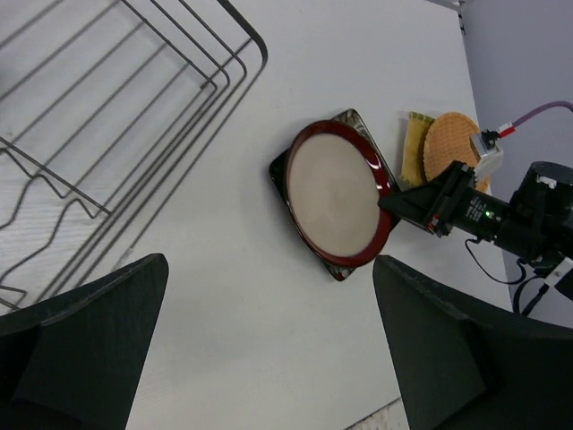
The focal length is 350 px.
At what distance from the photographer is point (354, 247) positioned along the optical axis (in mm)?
496

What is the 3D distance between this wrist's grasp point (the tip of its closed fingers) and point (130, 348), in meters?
0.06

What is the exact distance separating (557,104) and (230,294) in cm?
72.0

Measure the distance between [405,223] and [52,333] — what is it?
1.865 ft

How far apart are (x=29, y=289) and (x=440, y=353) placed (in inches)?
13.90

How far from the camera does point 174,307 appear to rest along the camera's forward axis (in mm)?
379

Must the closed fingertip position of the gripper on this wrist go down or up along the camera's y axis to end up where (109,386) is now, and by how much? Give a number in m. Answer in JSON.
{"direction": "down", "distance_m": 0.032}

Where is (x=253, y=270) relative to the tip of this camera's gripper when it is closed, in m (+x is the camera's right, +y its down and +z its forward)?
(-0.030, 0.045, 0.282)

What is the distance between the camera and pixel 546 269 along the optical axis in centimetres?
39.2

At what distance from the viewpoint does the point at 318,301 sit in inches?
18.74

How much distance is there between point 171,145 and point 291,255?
0.20 m

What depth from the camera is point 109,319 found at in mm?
101

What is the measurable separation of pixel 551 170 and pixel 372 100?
0.28 meters

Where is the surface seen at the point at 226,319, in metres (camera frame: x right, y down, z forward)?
(-0.065, 0.115, 0.407)

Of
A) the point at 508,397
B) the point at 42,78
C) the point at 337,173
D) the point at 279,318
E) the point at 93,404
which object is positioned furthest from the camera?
the point at 337,173

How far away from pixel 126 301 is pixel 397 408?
543 millimetres

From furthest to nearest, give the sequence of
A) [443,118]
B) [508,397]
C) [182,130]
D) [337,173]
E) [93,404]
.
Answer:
[443,118] > [337,173] > [182,130] > [93,404] > [508,397]

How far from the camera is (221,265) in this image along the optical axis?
0.41 m

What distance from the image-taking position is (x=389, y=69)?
1.991 feet

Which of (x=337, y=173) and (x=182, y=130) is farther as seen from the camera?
(x=337, y=173)

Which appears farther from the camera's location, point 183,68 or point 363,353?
point 363,353

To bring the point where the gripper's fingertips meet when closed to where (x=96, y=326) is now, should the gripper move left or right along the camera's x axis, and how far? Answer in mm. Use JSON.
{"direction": "left", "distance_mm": 45}

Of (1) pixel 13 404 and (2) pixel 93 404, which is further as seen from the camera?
(2) pixel 93 404

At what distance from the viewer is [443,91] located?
26.98 inches

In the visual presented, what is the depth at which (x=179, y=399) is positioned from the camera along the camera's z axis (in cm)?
37.1

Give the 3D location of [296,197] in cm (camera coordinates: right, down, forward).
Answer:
(1.8, -3.0, 45.8)

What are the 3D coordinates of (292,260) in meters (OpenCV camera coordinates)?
(0.013, 0.052, 0.462)
